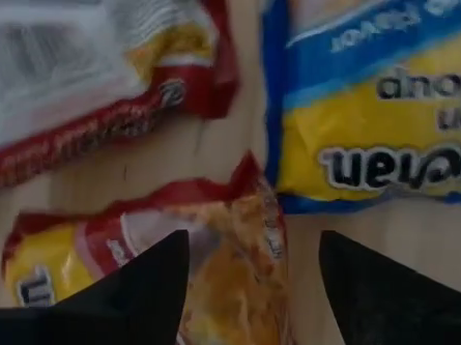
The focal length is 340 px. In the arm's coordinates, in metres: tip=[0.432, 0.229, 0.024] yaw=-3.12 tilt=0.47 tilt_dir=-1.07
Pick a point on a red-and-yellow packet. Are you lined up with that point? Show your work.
Red-and-yellow packet: at (228, 280)
Spot straight below the gripper: (262, 247)
Error right in the picture ~ -0.010 m
Error up in the picture ~ -0.011 m
Picture right, in the arm's axes = (cos(yaw), sin(yaw)) = (cos(-3.12), sin(-3.12)) = (-1.000, -0.022)
Picture up, in the arm's axes = (-sin(yaw), cos(yaw)) = (0.022, -1.000)
Move = error right * picture right + error up * picture up = -0.010 * (-1.000, -0.022) + (-0.011) * (0.022, -1.000) = (0.010, 0.011) m
Goal = tip + move = (0.432, 0.229) + (0.010, 0.011) = (0.442, 0.240) m
Distance to move = sqrt(0.010**2 + 0.011**2) = 0.015 m
Lined up (within 0.02 m)? 0.015 < 0.02, so yes
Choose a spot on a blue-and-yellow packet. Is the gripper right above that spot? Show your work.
Blue-and-yellow packet: at (414, 115)
Spot straight below the gripper: (262, 247)
Error right in the picture ~ 0.046 m
Error up in the picture ~ 0.039 m
Picture right, in the arm's axes = (cos(yaw), sin(yaw)) = (cos(-3.12), sin(-3.12)) = (-1.000, -0.022)
Picture up, in the arm's axes = (-sin(yaw), cos(yaw)) = (0.022, -1.000)
Move = error right * picture right + error up * picture up = 0.046 * (-1.000, -0.022) + 0.039 * (0.022, -1.000) = (-0.045, -0.040) m
Goal = tip + move = (0.432, 0.229) + (-0.045, -0.040) = (0.387, 0.189) m
Distance to move = sqrt((-0.045)**2 + (-0.040)**2) = 0.060 m
Lined up (within 0.02 m)? 0.060 >= 0.02, so no
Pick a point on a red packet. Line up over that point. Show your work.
Red packet: at (53, 83)
Spot straight below the gripper: (262, 247)
Error right in the picture ~ -0.062 m
Error up in the picture ~ 0.052 m
Picture right, in the arm's axes = (cos(yaw), sin(yaw)) = (cos(-3.12), sin(-3.12)) = (-1.000, -0.022)
Picture up, in the arm's axes = (-sin(yaw), cos(yaw)) = (0.022, -1.000)
Move = error right * picture right + error up * picture up = -0.062 * (-1.000, -0.022) + 0.052 * (0.022, -1.000) = (0.063, -0.051) m
Goal = tip + move = (0.432, 0.229) + (0.063, -0.051) = (0.495, 0.178) m
Distance to move = sqrt(0.063**2 + (-0.051)**2) = 0.081 m
Already lined up (within 0.02 m)? 0.081 >= 0.02, so no
